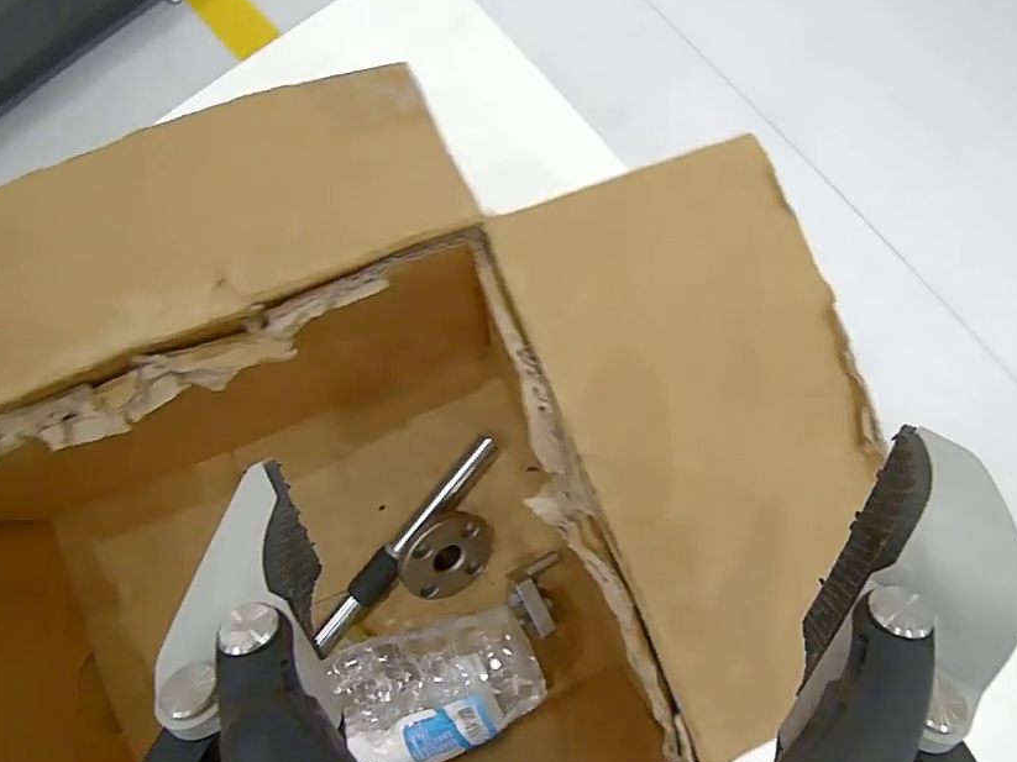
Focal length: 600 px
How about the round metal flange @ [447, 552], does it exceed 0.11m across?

nope

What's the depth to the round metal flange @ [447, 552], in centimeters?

35.5

